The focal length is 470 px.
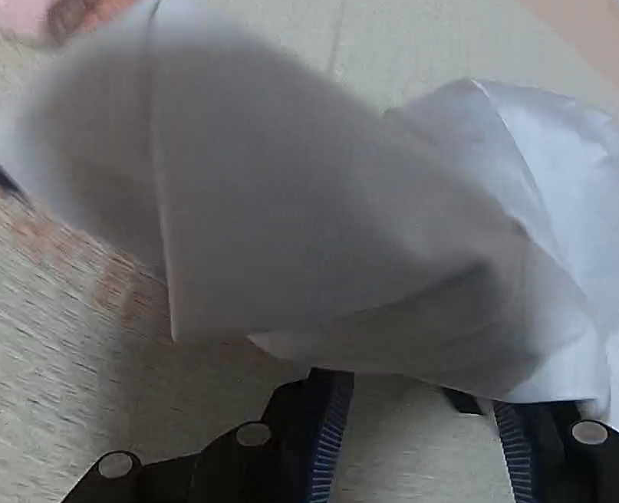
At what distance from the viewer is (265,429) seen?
8.4cm

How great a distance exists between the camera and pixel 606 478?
0.191 feet

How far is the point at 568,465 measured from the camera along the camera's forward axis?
68mm

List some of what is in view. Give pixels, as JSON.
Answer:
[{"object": "white garment", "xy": [352, 236]}]

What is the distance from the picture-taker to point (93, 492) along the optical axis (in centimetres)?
7.0

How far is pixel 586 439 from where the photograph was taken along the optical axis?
0.069m
